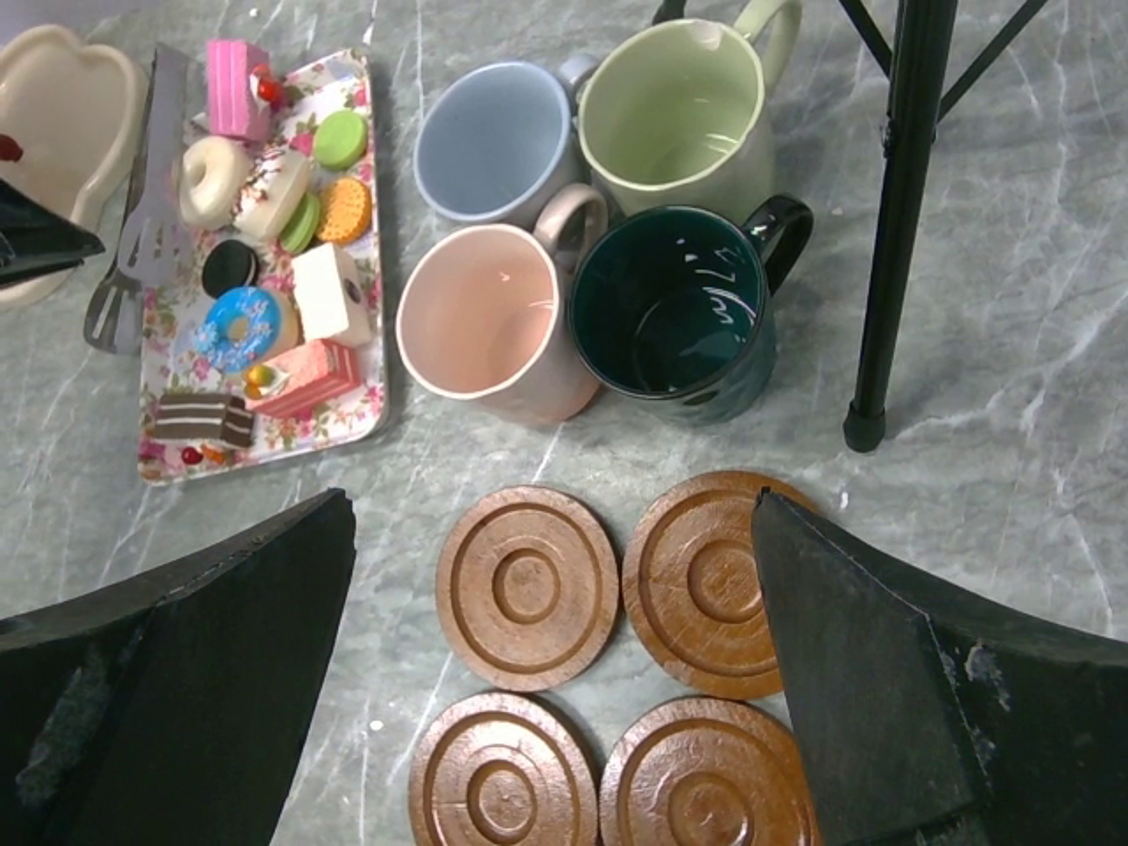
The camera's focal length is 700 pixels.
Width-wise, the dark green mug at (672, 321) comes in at 88 millimetres.
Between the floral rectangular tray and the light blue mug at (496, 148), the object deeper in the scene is the floral rectangular tray.
